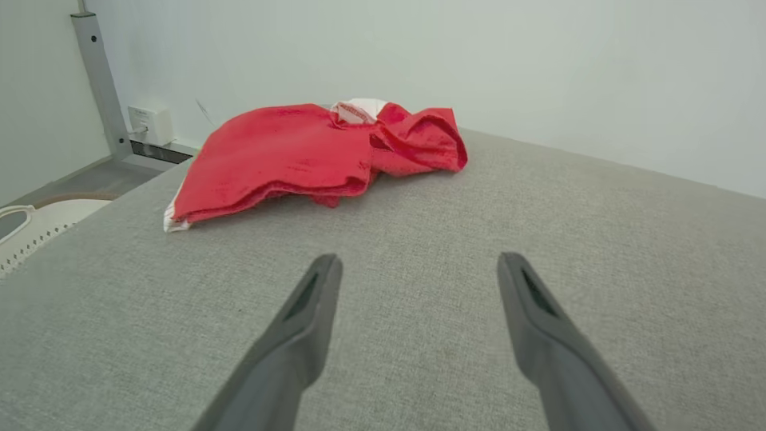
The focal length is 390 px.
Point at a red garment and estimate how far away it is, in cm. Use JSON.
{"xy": [284, 149], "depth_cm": 27.4}
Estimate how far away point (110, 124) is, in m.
0.88
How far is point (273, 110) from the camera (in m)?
0.33
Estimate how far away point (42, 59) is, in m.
0.70
